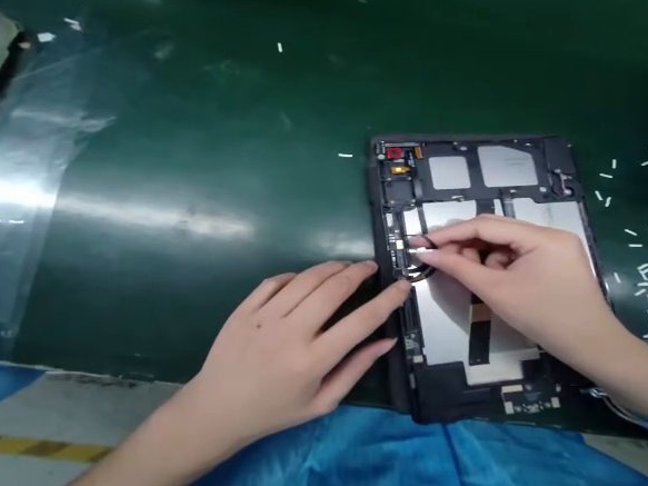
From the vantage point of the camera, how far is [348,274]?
20.0cm

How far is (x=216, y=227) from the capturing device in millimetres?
246

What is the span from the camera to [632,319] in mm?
231

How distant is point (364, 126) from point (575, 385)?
27.5cm

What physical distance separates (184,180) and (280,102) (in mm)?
103

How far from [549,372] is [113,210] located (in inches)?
12.55

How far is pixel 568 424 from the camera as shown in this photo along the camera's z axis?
219 millimetres

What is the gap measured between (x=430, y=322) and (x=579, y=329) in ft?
0.272

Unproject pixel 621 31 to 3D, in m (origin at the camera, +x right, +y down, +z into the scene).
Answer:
(0.281, -0.265, 0.273)

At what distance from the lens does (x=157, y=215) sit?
0.248 metres

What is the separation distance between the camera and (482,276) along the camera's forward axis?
17.5cm

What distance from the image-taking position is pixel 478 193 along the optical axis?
22.7 cm

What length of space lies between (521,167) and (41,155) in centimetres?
33.2

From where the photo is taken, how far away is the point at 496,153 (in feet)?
0.757

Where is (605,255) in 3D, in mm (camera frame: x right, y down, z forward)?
(214, 13, 237)

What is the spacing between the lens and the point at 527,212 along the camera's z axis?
0.745 ft

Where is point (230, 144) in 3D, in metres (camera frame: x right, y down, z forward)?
(-0.064, -0.095, 0.252)
